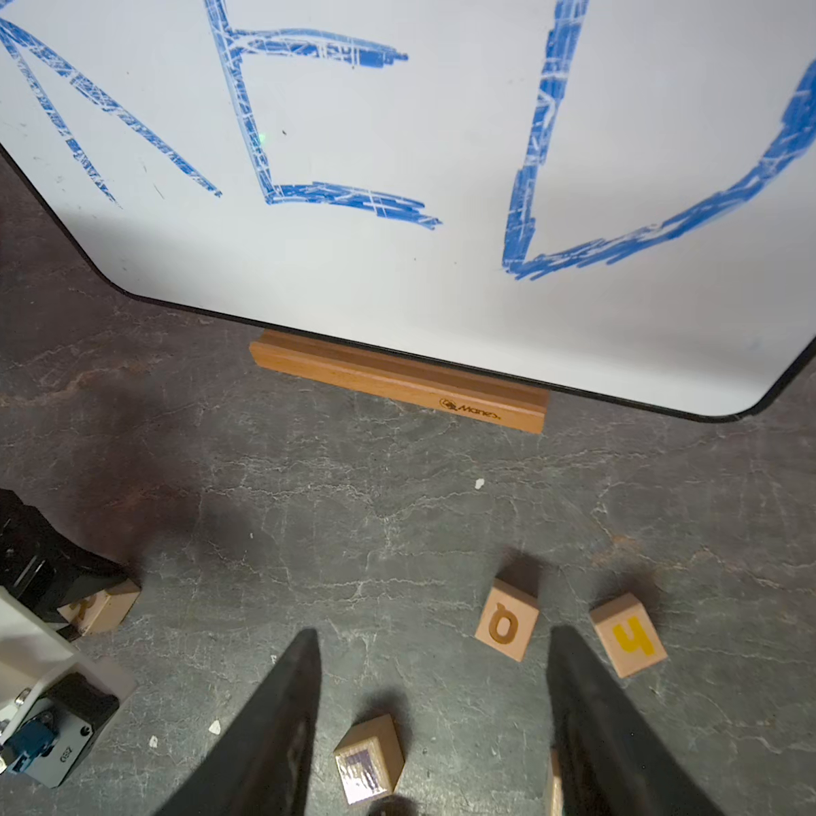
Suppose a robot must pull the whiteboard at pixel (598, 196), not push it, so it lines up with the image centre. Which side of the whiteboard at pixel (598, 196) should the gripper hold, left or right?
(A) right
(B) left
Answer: B
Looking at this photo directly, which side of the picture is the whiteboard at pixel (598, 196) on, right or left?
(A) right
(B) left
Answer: A
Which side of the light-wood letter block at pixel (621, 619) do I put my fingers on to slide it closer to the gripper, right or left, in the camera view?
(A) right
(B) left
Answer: A
